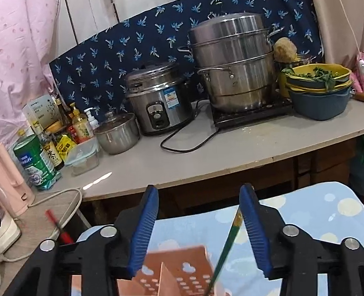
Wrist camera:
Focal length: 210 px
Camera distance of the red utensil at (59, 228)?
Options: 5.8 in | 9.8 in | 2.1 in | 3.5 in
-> 9.8 in
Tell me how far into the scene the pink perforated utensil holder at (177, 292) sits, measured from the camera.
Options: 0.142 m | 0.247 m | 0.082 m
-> 0.247 m
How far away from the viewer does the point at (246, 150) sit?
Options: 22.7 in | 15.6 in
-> 22.7 in
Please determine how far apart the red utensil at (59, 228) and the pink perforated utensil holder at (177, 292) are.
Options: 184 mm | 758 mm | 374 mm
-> 184 mm
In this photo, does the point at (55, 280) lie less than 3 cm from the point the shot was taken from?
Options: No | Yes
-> No
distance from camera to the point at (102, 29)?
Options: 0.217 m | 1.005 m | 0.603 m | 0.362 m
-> 1.005 m
